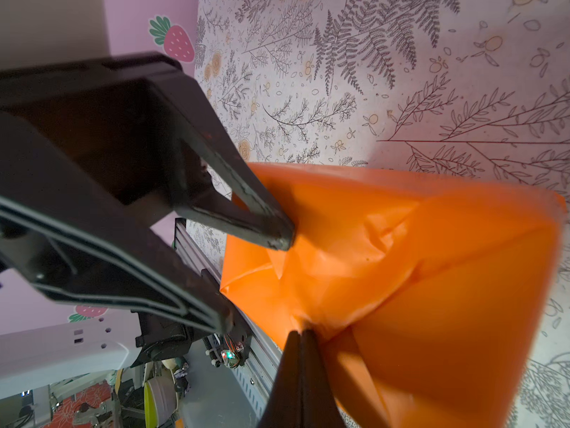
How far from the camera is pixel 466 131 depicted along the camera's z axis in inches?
6.07

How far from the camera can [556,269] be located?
0.126 m

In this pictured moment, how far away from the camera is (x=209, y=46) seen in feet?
1.511

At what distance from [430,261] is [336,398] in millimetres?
56

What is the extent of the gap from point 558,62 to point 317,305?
17.9cm

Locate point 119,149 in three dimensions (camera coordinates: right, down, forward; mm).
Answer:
(-68, -25, 104)

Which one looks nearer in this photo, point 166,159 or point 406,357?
point 406,357

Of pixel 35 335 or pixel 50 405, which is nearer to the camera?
pixel 35 335

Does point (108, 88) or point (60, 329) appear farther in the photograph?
point (60, 329)

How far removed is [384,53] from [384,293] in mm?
204

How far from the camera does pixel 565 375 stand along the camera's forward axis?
0.126 metres

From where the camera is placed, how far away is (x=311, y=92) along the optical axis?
263 mm

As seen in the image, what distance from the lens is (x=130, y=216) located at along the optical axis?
0.069 meters

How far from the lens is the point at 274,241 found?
0.099 m

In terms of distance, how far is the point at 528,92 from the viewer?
129mm

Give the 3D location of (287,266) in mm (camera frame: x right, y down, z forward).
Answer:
(1, 20, 101)

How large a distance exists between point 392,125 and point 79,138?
0.654 feet
